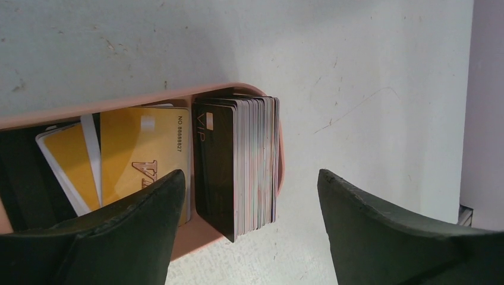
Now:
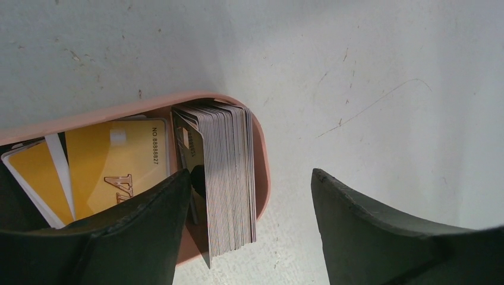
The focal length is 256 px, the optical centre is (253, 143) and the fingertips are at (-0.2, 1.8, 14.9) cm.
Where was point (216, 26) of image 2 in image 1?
[234, 28]
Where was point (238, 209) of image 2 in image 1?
[262, 190]
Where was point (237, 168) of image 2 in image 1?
[264, 150]
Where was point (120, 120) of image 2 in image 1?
[150, 107]
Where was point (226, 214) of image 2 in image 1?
[252, 194]
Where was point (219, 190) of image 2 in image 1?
[247, 170]
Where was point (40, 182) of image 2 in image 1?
[70, 165]
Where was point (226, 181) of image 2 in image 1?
[255, 161]
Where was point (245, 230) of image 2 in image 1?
[267, 210]
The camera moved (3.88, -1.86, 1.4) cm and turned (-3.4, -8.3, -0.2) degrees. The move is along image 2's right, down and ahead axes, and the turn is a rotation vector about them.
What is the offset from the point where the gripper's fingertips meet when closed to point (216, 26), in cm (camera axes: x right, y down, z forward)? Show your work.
Same point in image 1: (234, 28)
Lens distortion: small
Without the rotation = (234, 28) rotated by (3.4, 8.3, 0.2) degrees = (272, 9)
Parallax in x = 272 - 216 = 56 px
Pixels from centre = 272 - 253 = 19 px
Depth = (focal length * move right - pixels from centre * move ahead) / parallax = (256 * 3.88 - 19 * 1.4) / 56 = (993.28 - 26.6) / 56 = 966.68 / 56 = 17.3 cm
Right of the camera = (x - centre x) * depth / focal length = (216 - 253) * 17.3 / 256 = -2.5 cm
Down from the camera = (y - centre y) * depth / focal length = (26 - 143) * 17.3 / 256 = -7.9 cm
Offset = (right, down, depth) - fingertips = (-2.5, -7.9, 17.3) - (-0.2, 1.8, 14.9) = (-2.3, -9.7, 2.4) cm
Is that point where the fingertips would close? no
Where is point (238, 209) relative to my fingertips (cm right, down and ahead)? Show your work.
Same point in image 1: (262, 190)
Lens distortion: small
Without the rotation = (262, 190) rotated by (3.4, 8.3, 0.2) degrees = (299, 175)
Parallax in x = 299 - 238 = 61 px
Pixels from centre = 299 - 253 = 46 px
Depth = (focal length * move right - pixels from centre * move ahead) / parallax = (256 * 3.88 - 46 * 1.4) / 61 = (993.28 - 64.4) / 61 = 928.88 / 61 = 15.2 cm
Right of the camera = (x - centre x) * depth / focal length = (238 - 253) * 15.2 / 256 = -0.9 cm
Down from the camera = (y - centre y) * depth / focal length = (209 - 143) * 15.2 / 256 = 3.9 cm
Offset = (right, down, depth) - fingertips = (-0.9, 3.9, 15.2) - (-0.2, 1.8, 14.9) = (-0.7, 2.1, 0.3) cm
Is that point where the fingertips would close? maybe
